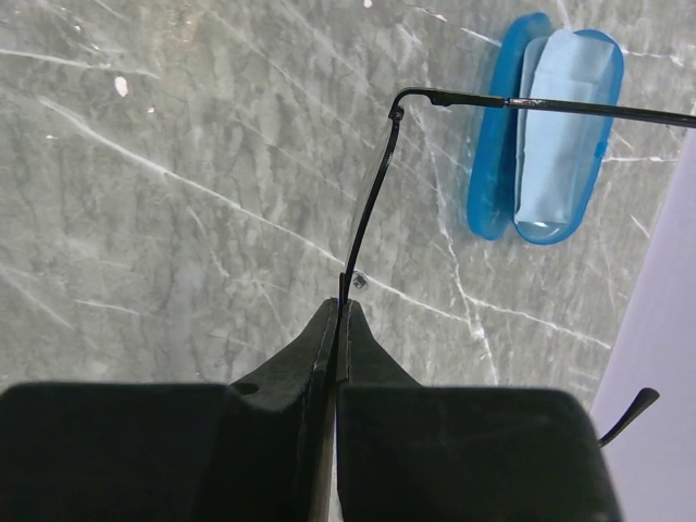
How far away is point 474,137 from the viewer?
1.049 feet

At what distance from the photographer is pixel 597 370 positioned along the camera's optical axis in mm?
553

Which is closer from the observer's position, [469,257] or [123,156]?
[123,156]

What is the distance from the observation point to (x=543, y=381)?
0.485 m

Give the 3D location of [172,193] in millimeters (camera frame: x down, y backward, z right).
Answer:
(-34, -220, -95)

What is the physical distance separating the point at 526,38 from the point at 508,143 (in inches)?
2.90

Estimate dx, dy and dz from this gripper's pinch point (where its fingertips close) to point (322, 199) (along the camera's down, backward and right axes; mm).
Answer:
(-55, -118, -16)

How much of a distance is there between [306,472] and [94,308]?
201mm

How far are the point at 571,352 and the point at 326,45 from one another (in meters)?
0.441

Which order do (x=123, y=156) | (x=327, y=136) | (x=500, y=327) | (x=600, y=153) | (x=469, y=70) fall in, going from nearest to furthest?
(x=123, y=156) < (x=327, y=136) < (x=469, y=70) < (x=600, y=153) < (x=500, y=327)

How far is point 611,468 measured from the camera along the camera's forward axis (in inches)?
22.82

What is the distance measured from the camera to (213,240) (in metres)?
0.239

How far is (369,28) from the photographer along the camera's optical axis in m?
0.250

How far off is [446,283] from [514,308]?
0.105 metres

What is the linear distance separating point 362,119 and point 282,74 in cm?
5.7

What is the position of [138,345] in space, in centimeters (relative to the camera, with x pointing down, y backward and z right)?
(4.8, -23.3, -11.9)

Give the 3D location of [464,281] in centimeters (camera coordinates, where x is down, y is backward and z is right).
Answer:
(1.9, -36.2, 9.2)

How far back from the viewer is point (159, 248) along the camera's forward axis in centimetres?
22.4

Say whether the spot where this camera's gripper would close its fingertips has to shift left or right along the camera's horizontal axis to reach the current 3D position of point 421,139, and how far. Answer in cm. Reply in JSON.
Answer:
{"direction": "right", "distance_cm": 5.0}

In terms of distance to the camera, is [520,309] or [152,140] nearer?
[152,140]

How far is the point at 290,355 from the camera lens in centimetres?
9.5

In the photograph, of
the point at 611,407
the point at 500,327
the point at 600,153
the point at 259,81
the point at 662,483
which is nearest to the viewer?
the point at 259,81

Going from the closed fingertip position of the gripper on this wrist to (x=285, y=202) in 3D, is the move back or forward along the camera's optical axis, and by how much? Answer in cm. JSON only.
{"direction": "forward", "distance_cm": 10.6}

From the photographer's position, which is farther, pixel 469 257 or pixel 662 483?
pixel 662 483

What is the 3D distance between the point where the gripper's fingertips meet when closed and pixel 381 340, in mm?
188

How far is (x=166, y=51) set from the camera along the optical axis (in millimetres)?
200

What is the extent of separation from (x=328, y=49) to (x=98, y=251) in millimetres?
164
